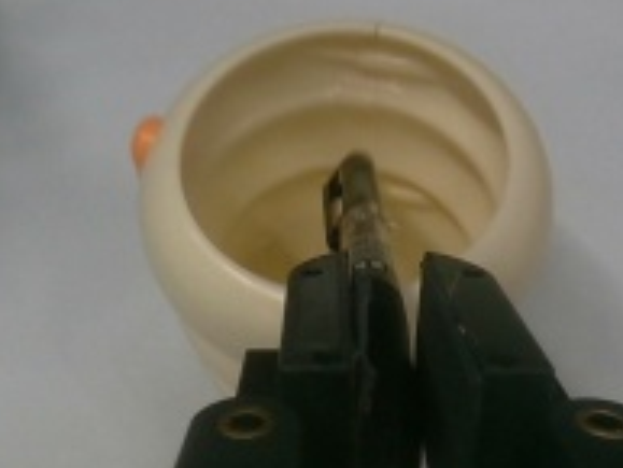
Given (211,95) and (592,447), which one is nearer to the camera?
(592,447)

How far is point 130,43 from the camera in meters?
0.331

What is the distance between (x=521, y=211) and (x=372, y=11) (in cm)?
20.0

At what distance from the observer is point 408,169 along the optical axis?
0.228 metres

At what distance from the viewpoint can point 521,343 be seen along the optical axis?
0.077m

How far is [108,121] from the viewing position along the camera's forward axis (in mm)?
307

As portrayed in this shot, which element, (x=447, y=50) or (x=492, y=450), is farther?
(x=447, y=50)

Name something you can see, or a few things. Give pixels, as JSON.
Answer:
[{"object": "dark pen", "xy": [353, 214]}]

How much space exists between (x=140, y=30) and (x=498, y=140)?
0.704 ft

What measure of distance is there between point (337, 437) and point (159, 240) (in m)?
0.099

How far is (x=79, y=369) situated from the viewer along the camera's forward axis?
0.814ft

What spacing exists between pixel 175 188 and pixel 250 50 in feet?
0.153

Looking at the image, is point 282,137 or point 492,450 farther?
point 282,137

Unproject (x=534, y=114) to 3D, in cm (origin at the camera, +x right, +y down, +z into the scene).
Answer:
(9.3, -4.9, 29.5)

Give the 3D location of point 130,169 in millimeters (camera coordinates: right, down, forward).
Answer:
(-75, -26, 292)

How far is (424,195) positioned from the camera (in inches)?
9.11

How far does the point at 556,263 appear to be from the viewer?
25.9 centimetres

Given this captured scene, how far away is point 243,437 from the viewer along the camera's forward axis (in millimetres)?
67
